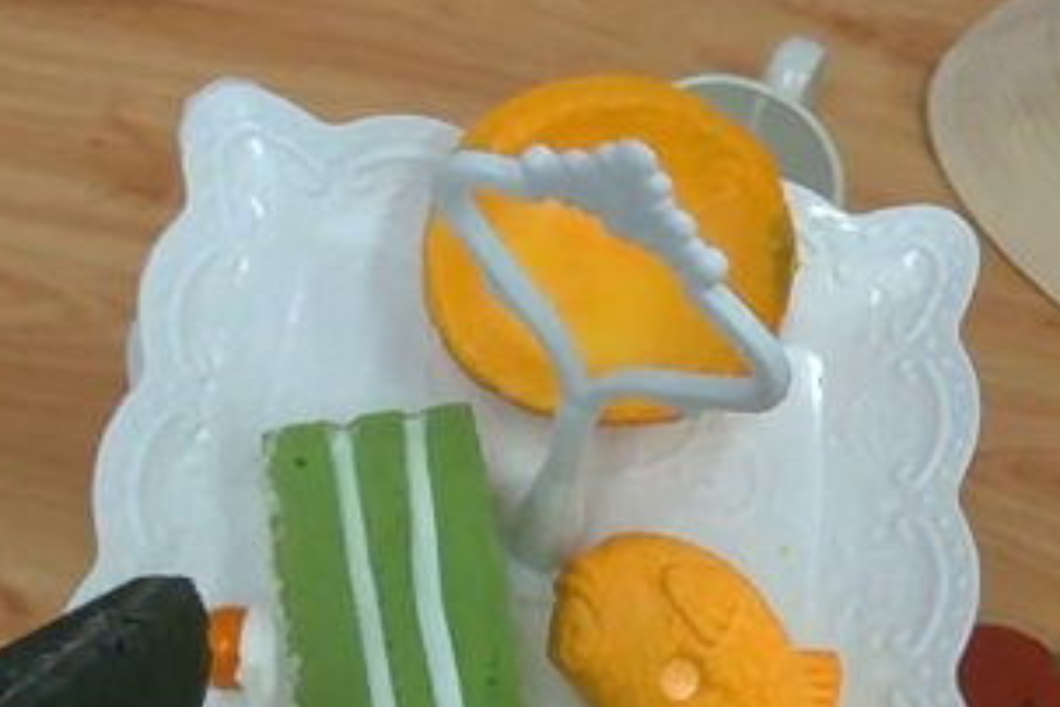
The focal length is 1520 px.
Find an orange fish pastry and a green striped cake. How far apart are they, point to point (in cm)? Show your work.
Orange fish pastry: pixel (708, 698), depth ≈ 23.7 cm
Green striped cake: pixel (404, 624), depth ≈ 22.1 cm
Offset across the image ≈ 4.7 cm
Depth offset = 23.7 − 22.1 = 1.6 cm
Straight-line distance = √(offset across the image² + depth offset²) = √(4.7² + 1.6²) = 5.0 cm
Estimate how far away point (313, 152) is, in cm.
27.0
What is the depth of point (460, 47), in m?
0.610
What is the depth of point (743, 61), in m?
0.625
